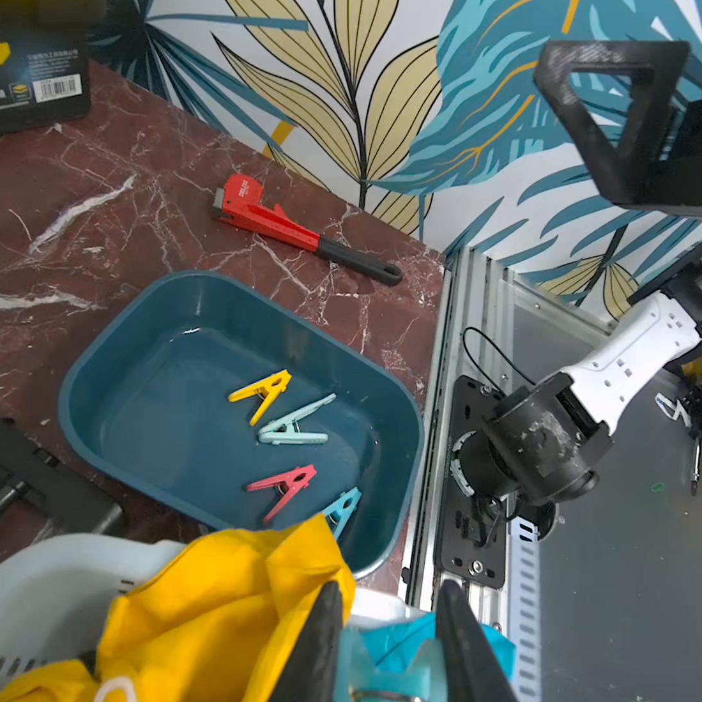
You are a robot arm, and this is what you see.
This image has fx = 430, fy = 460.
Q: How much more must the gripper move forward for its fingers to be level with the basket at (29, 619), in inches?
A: Approx. 2.6in.
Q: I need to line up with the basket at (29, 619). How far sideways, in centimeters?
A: 16.9cm left.
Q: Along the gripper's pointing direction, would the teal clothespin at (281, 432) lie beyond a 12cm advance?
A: Yep.
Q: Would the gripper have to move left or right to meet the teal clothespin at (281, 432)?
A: Left.
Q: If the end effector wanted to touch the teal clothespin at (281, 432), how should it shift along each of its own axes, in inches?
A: 3.7in left, 5.5in down and 9.6in forward.
